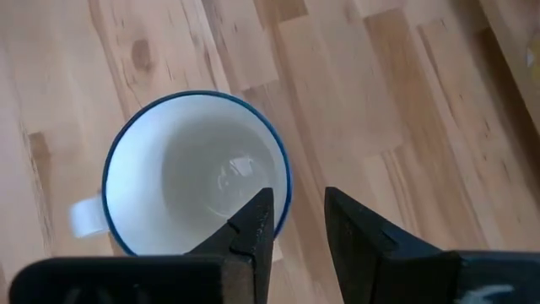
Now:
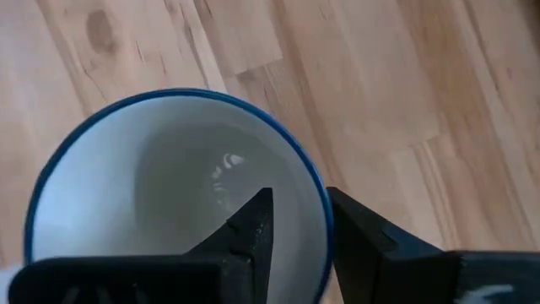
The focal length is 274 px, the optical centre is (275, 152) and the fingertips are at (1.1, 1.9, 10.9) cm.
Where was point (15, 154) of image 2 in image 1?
[70, 148]
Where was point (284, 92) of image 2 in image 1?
[279, 105]
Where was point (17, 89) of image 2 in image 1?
[75, 97]
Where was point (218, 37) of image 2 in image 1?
[229, 62]
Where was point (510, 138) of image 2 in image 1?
[462, 149]
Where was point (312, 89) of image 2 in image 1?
[301, 104]
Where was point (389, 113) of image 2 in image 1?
[362, 125]
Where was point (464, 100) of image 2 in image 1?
[423, 117]
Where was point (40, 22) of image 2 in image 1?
[98, 45]
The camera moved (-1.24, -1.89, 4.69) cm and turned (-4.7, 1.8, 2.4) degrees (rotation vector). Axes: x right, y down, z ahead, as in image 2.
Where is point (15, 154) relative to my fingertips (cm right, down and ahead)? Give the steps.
Same point in image 1: (70, 148)
Lens distortion: small
With the camera's turn undone = (70, 148) rotated by (4.7, -1.8, -2.4) degrees = (55, 134)
Parallax in x = 55 - 15 = 40 px
Pixels from centre = 55 - 275 = -220 px
Depth = (focal length · move right - pixels from centre · move ahead) / parallax = (274 · (-1.24) - (-220) · 4.69) / 40 = (-339.76 - (-1031.8)) / 40 = 692.04 / 40 = 17.3 cm
Right of the camera ≈ -16.6 cm
Down from the camera ≈ 0.1 cm
Offset = (right, down, depth) - fingertips = (-16.6, 0.1, 17.3) - (1.1, 1.9, 10.9) = (-17.7, -1.8, 6.4) cm
Between the fingers? no
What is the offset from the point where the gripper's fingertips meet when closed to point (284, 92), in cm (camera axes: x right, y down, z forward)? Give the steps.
Same point in image 1: (279, 105)
Lens distortion: small
With the camera's turn undone = (279, 105) rotated by (4.7, -1.8, -2.4) degrees = (268, 82)
Parallax in x = 268 - 284 = -16 px
Pixels from centre = 268 - 275 = -7 px
Depth = (focal length · move right - pixels from centre · move ahead) / parallax = (274 · (-1.24) - (-7) · 4.69) / (-16) = (-339.76 - (-32.83)) / (-16) = -306.93 / (-16) = 19.2 cm
Right of the camera = (x - centre x) · depth / focal length = (284 - 275) · 19.2 / 274 = 0.6 cm
Down from the camera = (y - centre y) · depth / focal length = (92 - 152) · 19.2 / 274 = -4.2 cm
Offset = (right, down, depth) - fingertips = (0.6, -4.2, 19.2) - (1.1, 1.9, 10.9) = (-0.5, -6.1, 8.3) cm
Between the fingers? no
